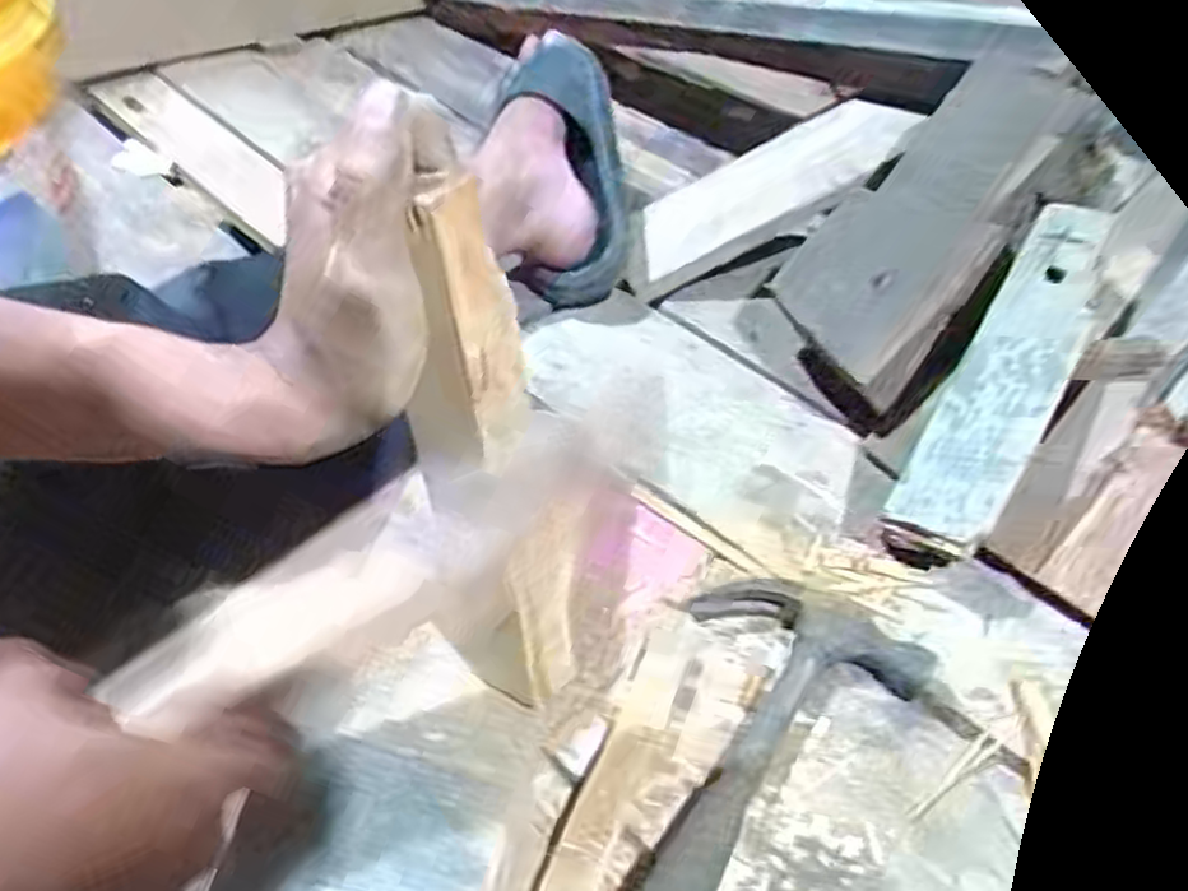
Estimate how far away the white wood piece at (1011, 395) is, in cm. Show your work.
Edge pixels: (1094, 209), (932, 533)
Real size ≈ 21.3 cm
Apparent size = √((1094 − 932)² + (533 − 209)²) = 362 px
Focal length ≈ 930 px
Distance = focal length × real size / apparent size = 930 × 21.3 / 362 = 54.7 cm
